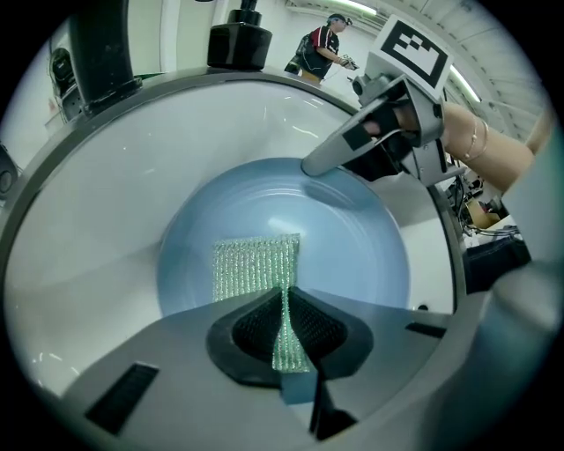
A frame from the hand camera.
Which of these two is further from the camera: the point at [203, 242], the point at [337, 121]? The point at [337, 121]
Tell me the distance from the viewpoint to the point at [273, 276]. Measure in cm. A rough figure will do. 12 cm
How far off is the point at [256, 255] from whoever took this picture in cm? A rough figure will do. 12 cm
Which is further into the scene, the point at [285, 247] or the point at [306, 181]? The point at [306, 181]
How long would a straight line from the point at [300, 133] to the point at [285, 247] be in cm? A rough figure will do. 16 cm
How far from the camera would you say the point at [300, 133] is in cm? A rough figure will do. 17 cm
